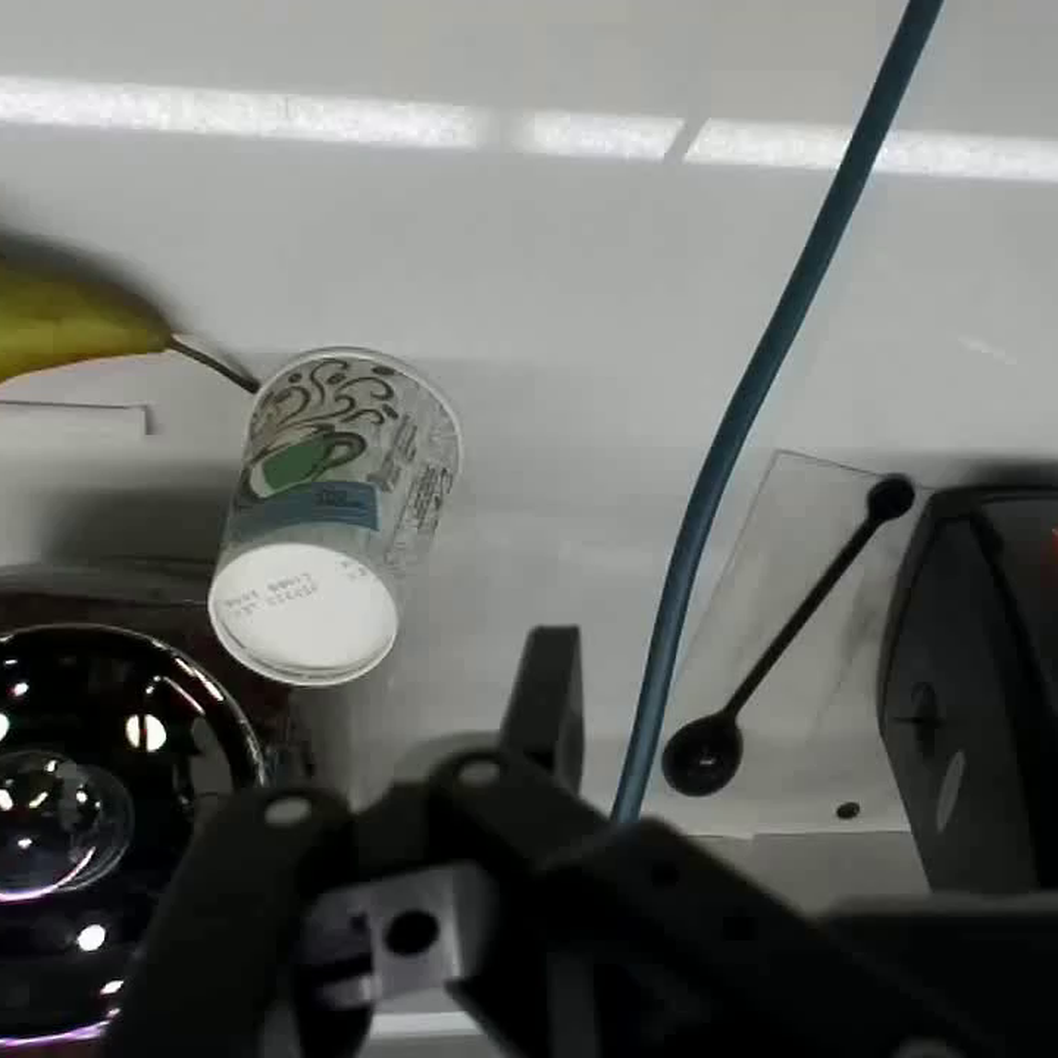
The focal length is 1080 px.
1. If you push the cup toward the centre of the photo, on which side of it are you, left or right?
left
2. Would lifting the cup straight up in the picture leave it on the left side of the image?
yes
